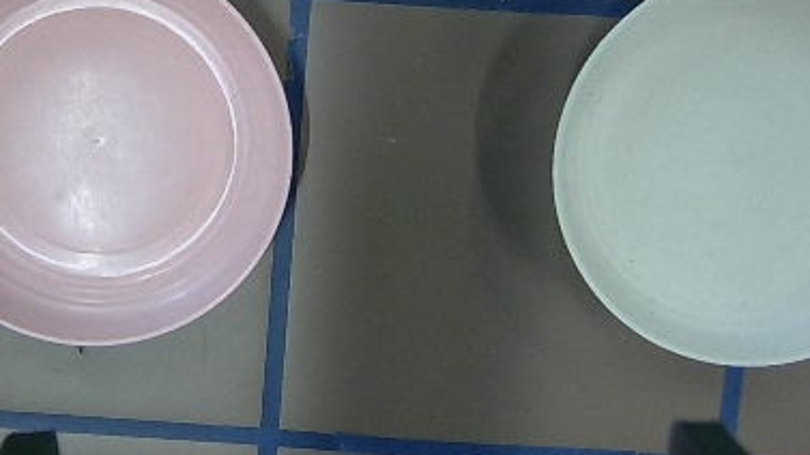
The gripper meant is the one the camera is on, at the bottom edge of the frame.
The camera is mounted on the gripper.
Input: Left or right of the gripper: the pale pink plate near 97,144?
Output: Looks like left.
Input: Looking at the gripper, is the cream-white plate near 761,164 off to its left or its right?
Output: Right, as far as I can tell.
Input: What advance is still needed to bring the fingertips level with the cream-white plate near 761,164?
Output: 34.6 centimetres forward.
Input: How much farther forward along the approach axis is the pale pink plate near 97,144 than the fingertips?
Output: Around 35.4 centimetres to go.
